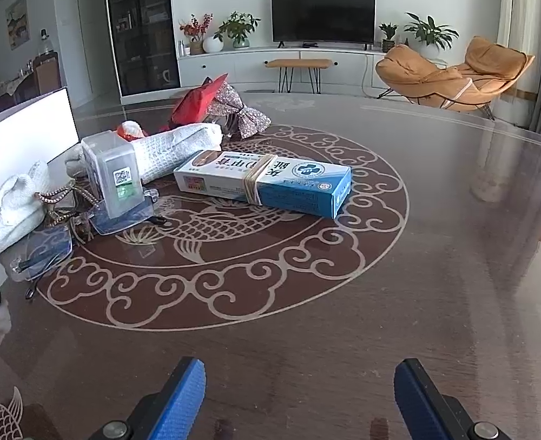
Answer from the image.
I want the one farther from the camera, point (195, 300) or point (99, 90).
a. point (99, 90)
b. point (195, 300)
a

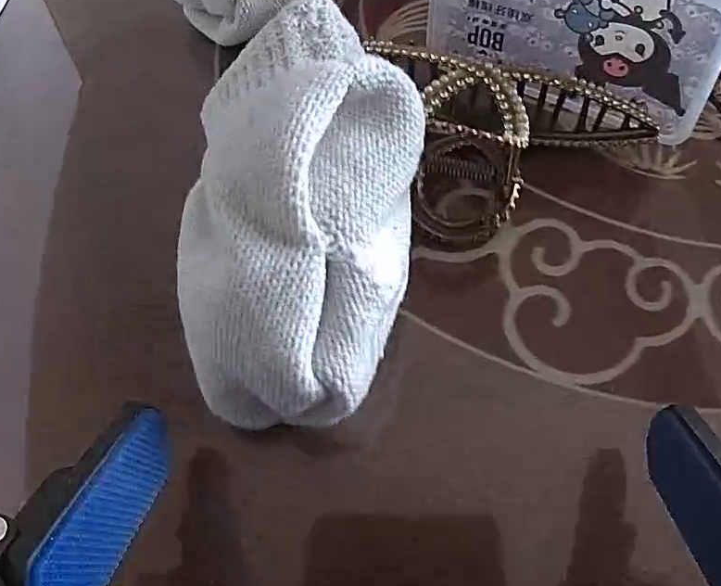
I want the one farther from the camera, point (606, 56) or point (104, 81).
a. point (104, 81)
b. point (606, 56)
a

